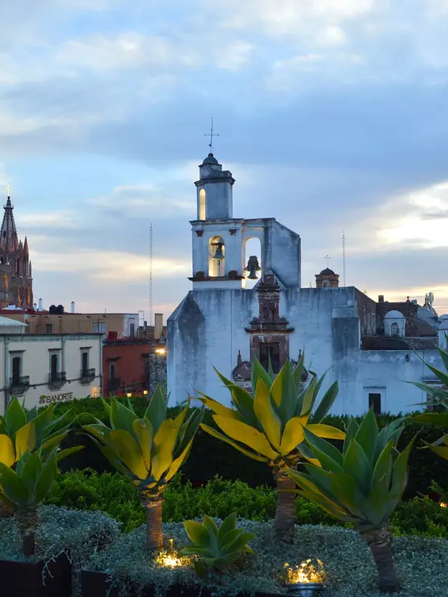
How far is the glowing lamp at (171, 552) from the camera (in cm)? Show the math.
Endpoints: (168, 539), (191, 565)
True span ~ 29.8 cm
Span in the image = sqrt((191 - 168)**2 + (565 - 539)**2) = 35 px
Focal length ~ 550 px
Depth = focal length * true span / span in the image = 550 * 29.8 / 35 = 468.3 cm
